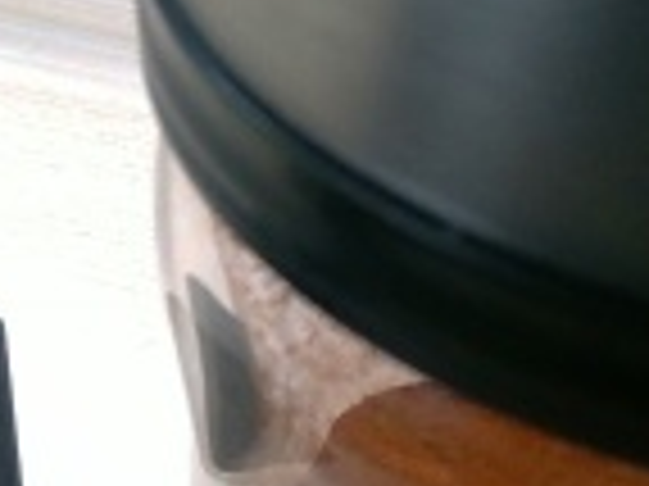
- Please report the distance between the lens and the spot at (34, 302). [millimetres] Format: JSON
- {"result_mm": 282}
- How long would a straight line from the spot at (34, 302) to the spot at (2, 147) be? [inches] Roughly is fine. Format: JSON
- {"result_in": 3}
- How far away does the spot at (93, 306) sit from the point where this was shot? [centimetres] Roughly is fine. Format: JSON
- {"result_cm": 28}
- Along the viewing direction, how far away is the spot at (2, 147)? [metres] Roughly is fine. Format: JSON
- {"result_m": 0.33}
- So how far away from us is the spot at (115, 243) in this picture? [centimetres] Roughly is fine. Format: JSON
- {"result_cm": 30}
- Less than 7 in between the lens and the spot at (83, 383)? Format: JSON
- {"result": false}
